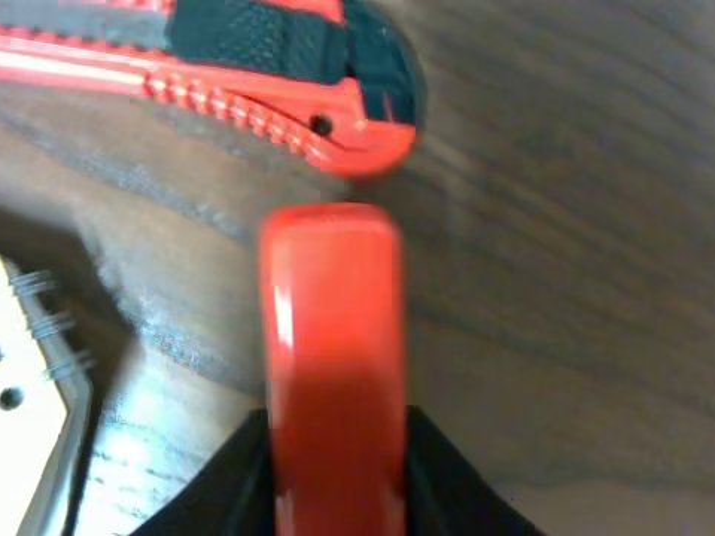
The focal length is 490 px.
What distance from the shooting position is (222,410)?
105 mm

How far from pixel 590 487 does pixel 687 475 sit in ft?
0.094

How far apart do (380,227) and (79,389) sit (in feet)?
0.212

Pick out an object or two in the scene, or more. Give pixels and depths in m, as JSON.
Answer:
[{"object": "short red bar", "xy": [331, 343], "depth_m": 0.076}]

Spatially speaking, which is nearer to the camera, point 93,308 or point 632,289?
point 93,308

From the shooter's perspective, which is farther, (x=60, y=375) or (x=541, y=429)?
(x=541, y=429)

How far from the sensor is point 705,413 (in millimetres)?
131

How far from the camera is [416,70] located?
0.363 feet

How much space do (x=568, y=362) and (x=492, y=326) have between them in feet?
0.075

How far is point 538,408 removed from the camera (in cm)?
12.1

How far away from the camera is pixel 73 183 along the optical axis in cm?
9.7

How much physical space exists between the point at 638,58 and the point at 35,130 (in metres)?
0.141

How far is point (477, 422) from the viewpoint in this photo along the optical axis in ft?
0.386

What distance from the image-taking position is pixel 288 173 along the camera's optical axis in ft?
0.348

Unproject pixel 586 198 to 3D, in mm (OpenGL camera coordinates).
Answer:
(56, 17, -121)

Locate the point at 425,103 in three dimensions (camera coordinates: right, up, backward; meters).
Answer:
(0.015, 0.038, -0.111)

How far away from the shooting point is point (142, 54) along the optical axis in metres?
0.090
